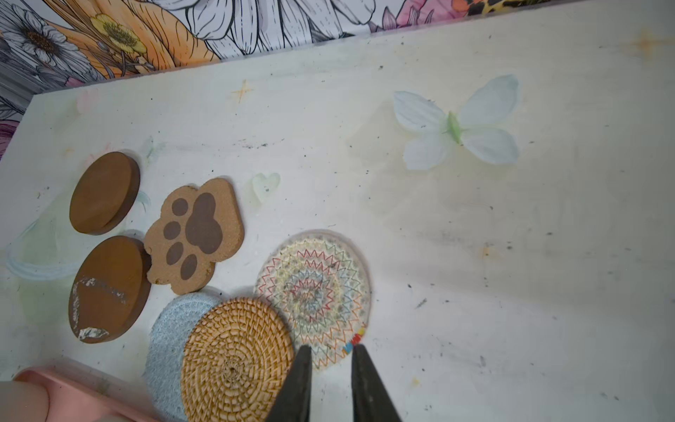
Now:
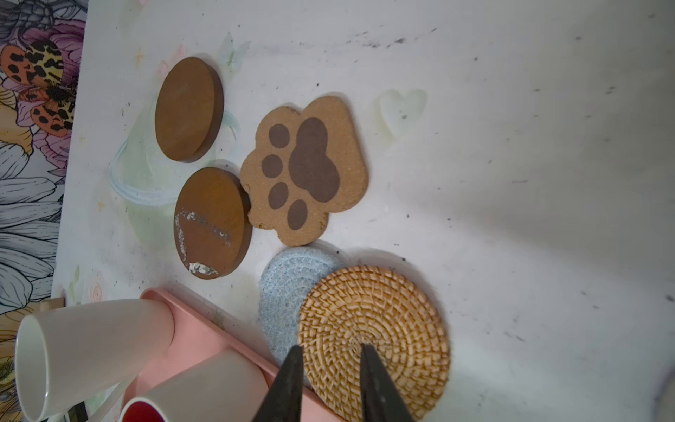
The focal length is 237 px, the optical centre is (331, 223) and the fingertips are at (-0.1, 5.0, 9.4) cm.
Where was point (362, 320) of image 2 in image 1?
[231, 345]
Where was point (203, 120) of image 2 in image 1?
[118, 198]
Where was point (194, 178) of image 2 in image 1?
[100, 247]
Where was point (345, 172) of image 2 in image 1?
[226, 229]
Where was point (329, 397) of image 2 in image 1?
out of view
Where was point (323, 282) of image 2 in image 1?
[204, 318]
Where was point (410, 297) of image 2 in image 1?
[264, 317]
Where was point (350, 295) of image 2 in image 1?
[223, 325]
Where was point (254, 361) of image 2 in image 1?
[133, 418]
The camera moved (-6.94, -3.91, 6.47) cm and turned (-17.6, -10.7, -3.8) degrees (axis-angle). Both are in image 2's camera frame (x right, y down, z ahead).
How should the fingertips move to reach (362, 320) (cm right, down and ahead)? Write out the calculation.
In image 1: (231, 345)
Lens distortion: small
With the camera's turn undone = (231, 345) rotated by (17.6, 10.7, 3.8) degrees = (282, 255)
Shift in x = 282 - 362 = -80 px
Pixels from centre = 282 - 331 = -49 px
Depth = (focal length * move right - pixels from centre * move ahead) / shift = (237 * (-6.94) - (-49) * 6.47) / (-80) = (-1644.78 - (-317.03)) / (-80) = -1327.75 / (-80) = 16.6 cm
Right of the camera: about 2.2 cm
Down from the camera: about 6.3 cm
Offset = (right, down, depth) - fingertips = (2.2, 6.3, 16.6) - (-0.1, 5.0, 9.4) = (2.3, 1.3, 7.2) cm
If I closed now, would that point be between the fingertips? no
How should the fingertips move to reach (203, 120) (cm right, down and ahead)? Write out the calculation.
In image 1: (118, 198)
Lens distortion: small
With the camera's turn undone = (118, 198) rotated by (17.6, 10.7, 3.8) degrees = (178, 116)
Shift in x = 178 - 203 = -25 px
Pixels from centre = 178 - 331 = -153 px
Depth = (focal length * move right - pixels from centre * move ahead) / shift = (237 * (-6.94) - (-153) * 6.47) / (-25) = (-1644.78 - (-989.91)) / (-25) = -654.87 / (-25) = 26.2 cm
Right of the camera: about -14.1 cm
Down from the camera: about -10.7 cm
Offset = (right, down, depth) - fingertips = (-14.1, -10.7, 26.2) - (-0.1, 5.0, 9.4) = (-14.0, -15.7, 16.8) cm
If I closed now, would that point be between the fingertips? no
